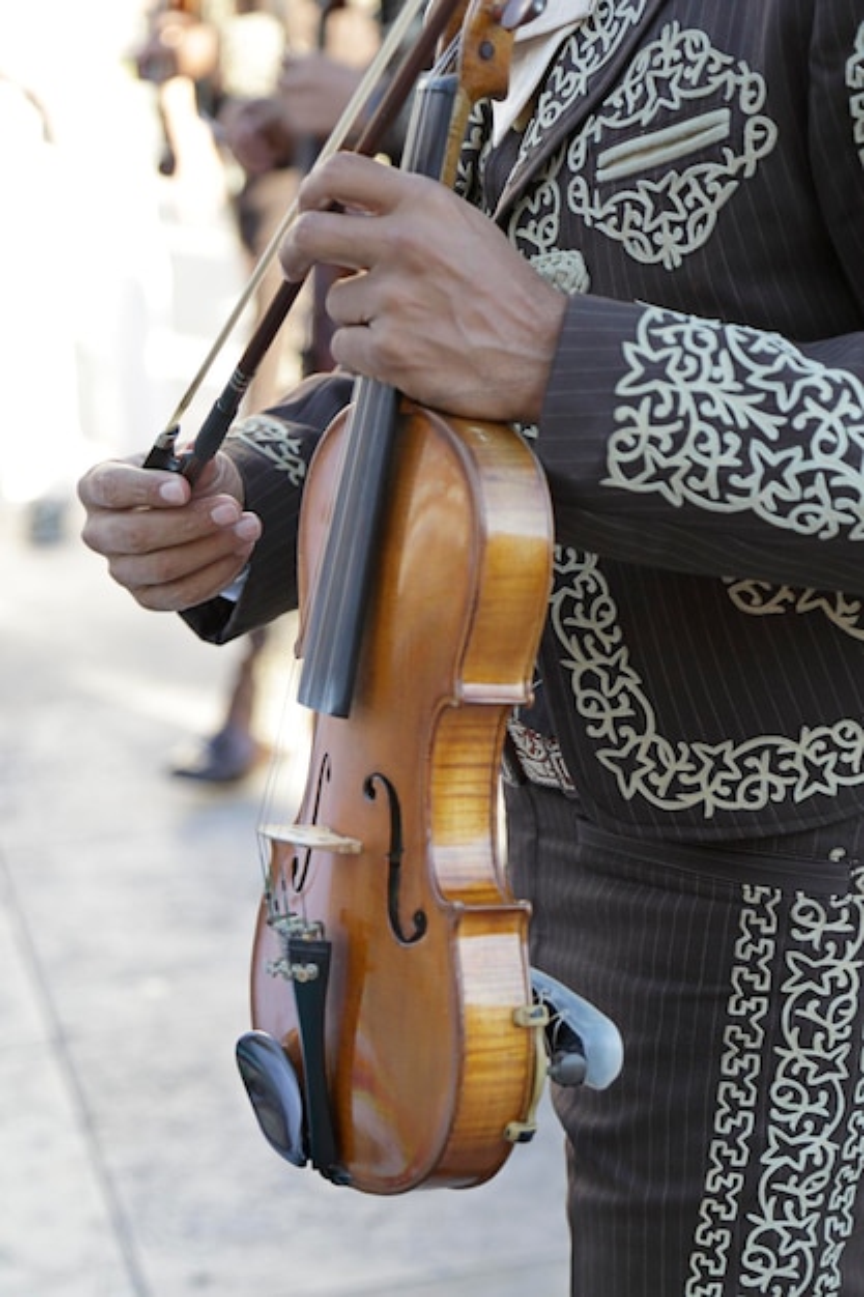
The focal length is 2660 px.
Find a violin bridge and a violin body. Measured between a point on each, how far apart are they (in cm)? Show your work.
Violin bridge: at (313, 838), depth ≈ 111.0 cm
Violin body: at (415, 825), depth ≈ 106.4 cm
Difference across the image ≈ 4.4 cm
Depth difference = 111.0 - 106.4 = 4.6 cm
Total distance = sqrt(difference across the image^2 + depth difference^2) = sqrt(4.4^2 + 4.6^2) = 6.4 cm
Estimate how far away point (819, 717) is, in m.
1.093
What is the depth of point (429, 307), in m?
0.993
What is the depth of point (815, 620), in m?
1.090
